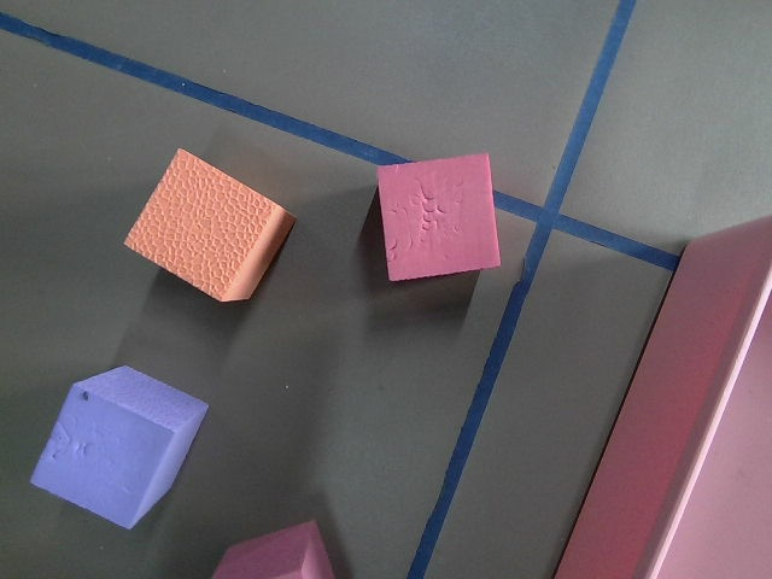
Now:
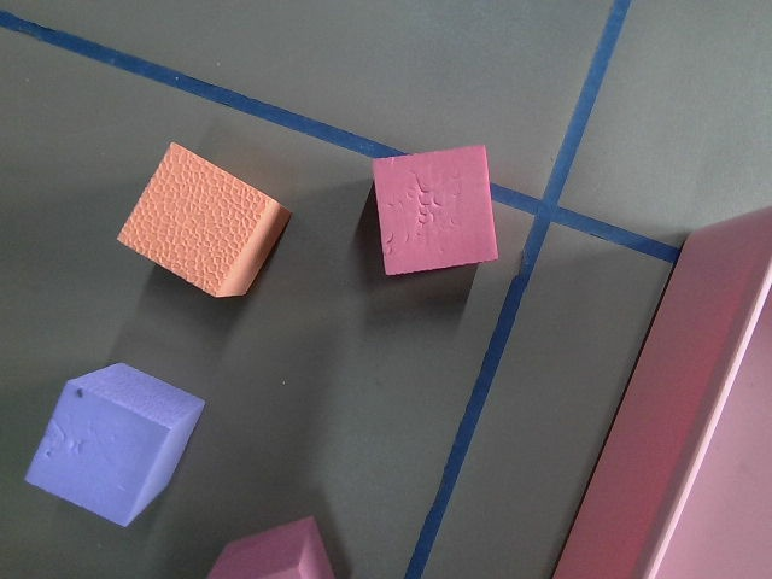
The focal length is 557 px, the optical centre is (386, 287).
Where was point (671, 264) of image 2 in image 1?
[670, 272]
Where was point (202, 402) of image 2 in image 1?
[205, 405]
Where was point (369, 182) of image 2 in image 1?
[373, 189]
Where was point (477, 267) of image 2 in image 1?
[479, 273]
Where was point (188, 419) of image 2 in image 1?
[192, 422]
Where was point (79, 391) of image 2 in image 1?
[84, 394]
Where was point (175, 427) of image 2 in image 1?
[179, 430]
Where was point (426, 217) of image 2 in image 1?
[430, 224]
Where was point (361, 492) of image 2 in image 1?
[363, 496]
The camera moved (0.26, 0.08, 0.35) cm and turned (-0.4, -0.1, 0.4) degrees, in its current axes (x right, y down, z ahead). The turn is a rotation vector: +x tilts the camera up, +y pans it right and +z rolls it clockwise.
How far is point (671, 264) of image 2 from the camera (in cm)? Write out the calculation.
Same point in image 1: (670, 272)
Lens distortion: small
With the camera's turn undone = (670, 272) rotated by (0.4, 0.1, -0.4) degrees = (671, 266)
Parallax in y = 266 − 264 = 2 px, too small to triangulate
Depth by eye ≈ 34.6 cm
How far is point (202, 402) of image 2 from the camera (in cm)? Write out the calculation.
Same point in image 1: (205, 405)
Lens distortion: small
With the camera's turn undone = (205, 405) rotated by (0.4, 0.1, -0.4) degrees = (207, 402)
Parallax in x = 207 − 202 = 5 px, too small to triangulate
Depth by eye ≈ 34.5 cm
